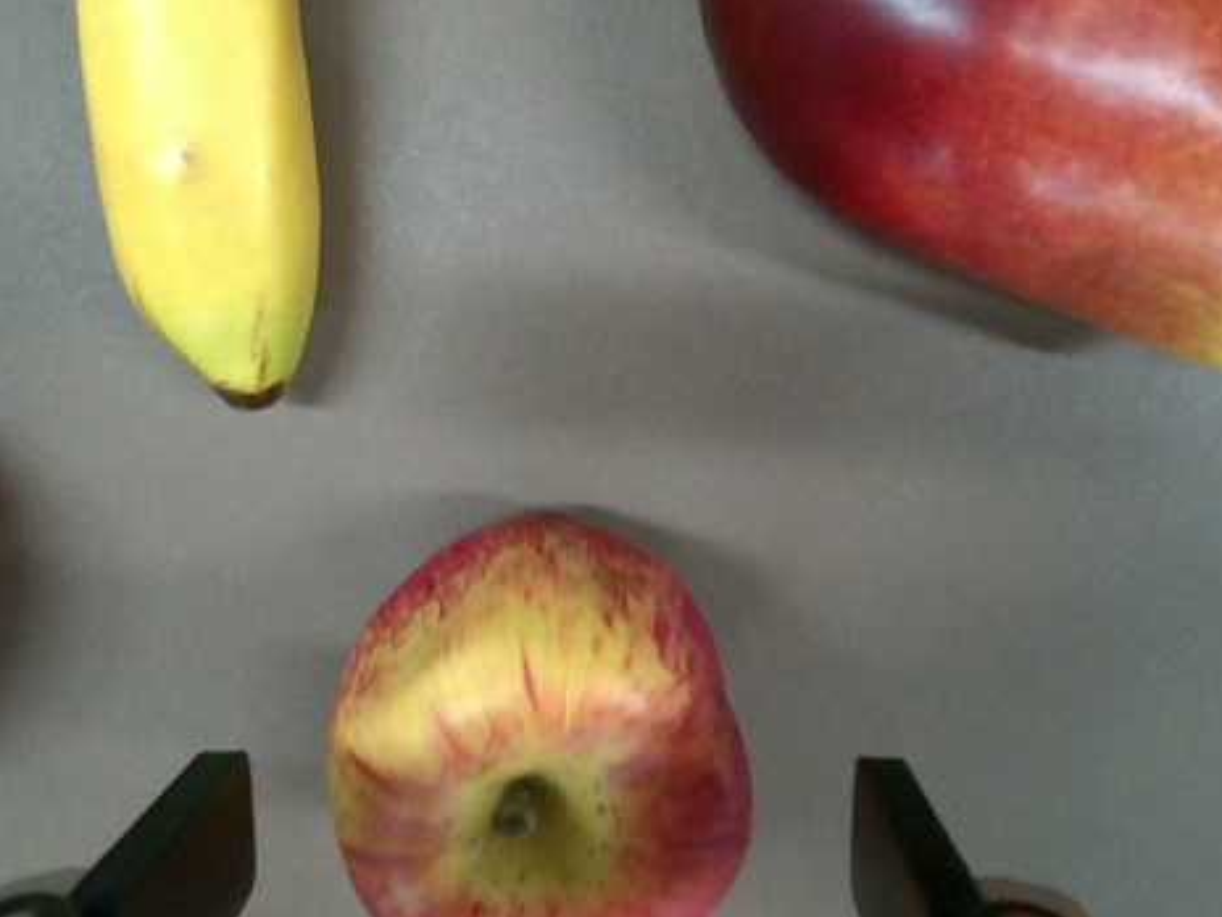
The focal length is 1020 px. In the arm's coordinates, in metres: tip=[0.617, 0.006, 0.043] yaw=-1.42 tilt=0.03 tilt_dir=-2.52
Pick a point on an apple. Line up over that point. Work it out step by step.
Apple: pixel (543, 757)
Going straight down, the gripper lands at: (552, 813)
Error right in the picture ~ -0.001 m
Error up in the picture ~ 0.016 m
Picture right, in the arm's axes = (cos(yaw), sin(yaw)) = (cos(-1.42), sin(-1.42)) = (0.150, -0.989)
Picture up, in the arm's axes = (-sin(yaw), cos(yaw)) = (0.989, 0.150)
Move = error right * picture right + error up * picture up = -0.001 * (0.150, -0.989) + 0.016 * (0.989, 0.150) = (0.016, 0.003) m
Target = tip + move = (0.617, 0.006) + (0.016, 0.003) = (0.633, 0.009) m
Length of the move = sqrt(0.016**2 + 0.003**2) = 0.016 m
Lined up to begin with (within 0.02 m)? 0.016 < 0.02, so yes
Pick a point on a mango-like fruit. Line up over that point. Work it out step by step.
Mango-like fruit: pixel (1049, 64)
Going straight down, the gripper lands at: (552, 813)
Error right in the picture ~ 0.073 m
Error up in the picture ~ 0.112 m
Picture right, in the arm's axes = (cos(yaw), sin(yaw)) = (cos(-1.42), sin(-1.42)) = (0.150, -0.989)
Picture up, in the arm's axes = (-sin(yaw), cos(yaw)) = (0.989, 0.150)
Move = error right * picture right + error up * picture up = 0.073 * (0.150, -0.989) + 0.112 * (0.989, 0.150) = (0.122, -0.055) m
Target = tip + move = (0.617, 0.006) + (0.122, -0.055) = (0.739, -0.049) m
Length of the move = sqrt(0.122**2 + (-0.055)**2) = 0.134 m
Lined up to begin with (within 0.02 m)? 0.134 >= 0.02, so no
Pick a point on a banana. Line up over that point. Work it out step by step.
Banana: pixel (193, 61)
Going straight down, the gripper lands at: (552, 813)
Error right in the picture ~ -0.053 m
Error up in the picture ~ 0.120 m
Picture right, in the arm's axes = (cos(yaw), sin(yaw)) = (cos(-1.42), sin(-1.42)) = (0.150, -0.989)
Picture up, in the arm's axes = (-sin(yaw), cos(yaw)) = (0.989, 0.150)
Move = error right * picture right + error up * picture up = -0.053 * (0.150, -0.989) + 0.120 * (0.989, 0.150) = (0.111, 0.070) m
Target = tip + move = (0.617, 0.006) + (0.111, 0.070) = (0.728, 0.076) m
Length of the move = sqrt(0.111**2 + 0.070**2) = 0.131 m
Lined up to begin with (within 0.02 m)? 0.131 >= 0.02, so no
